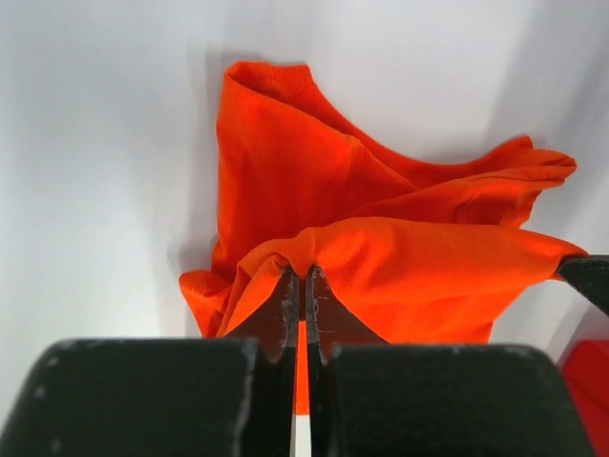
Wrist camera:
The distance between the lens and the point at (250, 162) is 21.1 cm.
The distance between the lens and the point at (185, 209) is 20.8 cm.
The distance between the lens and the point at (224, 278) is 22.7 cm.
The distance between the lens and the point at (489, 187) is 24.5 cm.
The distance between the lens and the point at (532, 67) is 24.3 cm.
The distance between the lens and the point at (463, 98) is 23.6 cm.
